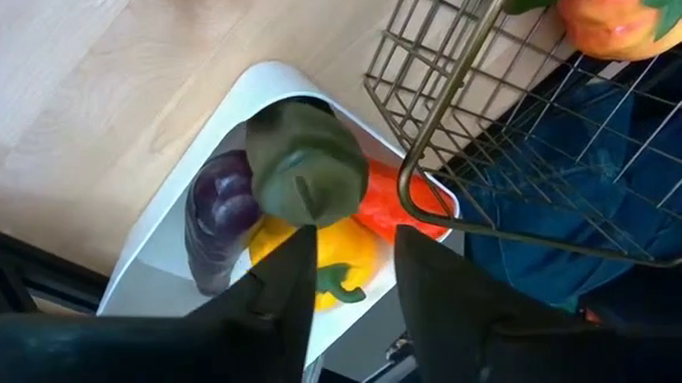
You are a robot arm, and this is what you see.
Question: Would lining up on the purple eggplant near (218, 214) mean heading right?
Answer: No

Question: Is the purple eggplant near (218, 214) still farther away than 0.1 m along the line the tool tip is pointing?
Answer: No

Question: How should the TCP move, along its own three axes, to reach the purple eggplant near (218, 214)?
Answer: Left by 0.055 m; down by 0.027 m; forward by 0.074 m

